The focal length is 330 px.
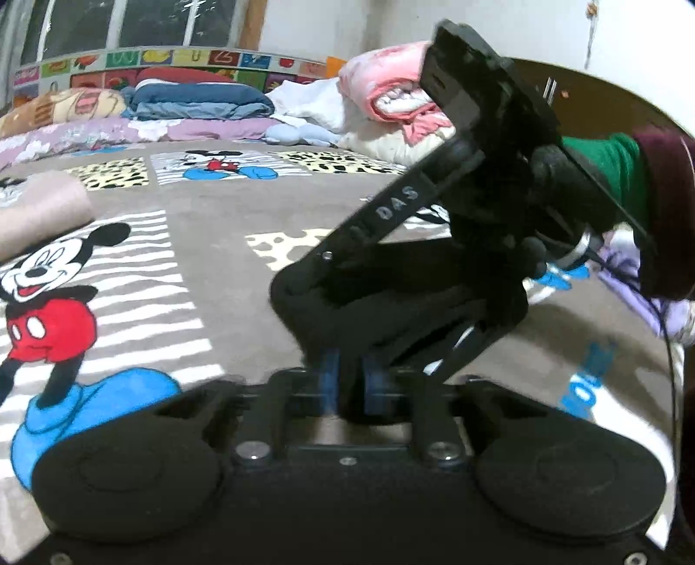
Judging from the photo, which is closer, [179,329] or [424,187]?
[424,187]

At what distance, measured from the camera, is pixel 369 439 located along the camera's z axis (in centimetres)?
14.3

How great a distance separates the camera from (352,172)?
26.79 inches

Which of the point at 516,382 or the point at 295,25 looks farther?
the point at 295,25

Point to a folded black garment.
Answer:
[391, 304]

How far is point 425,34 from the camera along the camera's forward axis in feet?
4.317

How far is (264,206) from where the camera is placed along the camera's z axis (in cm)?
41.3

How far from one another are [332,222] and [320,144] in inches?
28.57

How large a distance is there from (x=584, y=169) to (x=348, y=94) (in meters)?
1.110

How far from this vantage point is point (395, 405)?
9.6 centimetres

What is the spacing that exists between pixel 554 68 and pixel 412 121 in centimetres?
71.1

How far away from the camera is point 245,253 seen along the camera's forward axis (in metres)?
0.295

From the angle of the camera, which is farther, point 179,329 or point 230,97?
point 230,97

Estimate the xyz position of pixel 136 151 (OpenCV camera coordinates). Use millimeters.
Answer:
(-573, -345, 683)

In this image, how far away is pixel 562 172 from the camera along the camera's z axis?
5.89 inches

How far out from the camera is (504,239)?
0.611 feet

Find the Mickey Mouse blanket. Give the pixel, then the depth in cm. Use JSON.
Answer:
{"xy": [217, 283], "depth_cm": 24.1}

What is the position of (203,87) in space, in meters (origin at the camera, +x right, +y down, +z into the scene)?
(-0.532, -0.705, 0.944)

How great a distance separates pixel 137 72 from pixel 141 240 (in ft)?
4.457
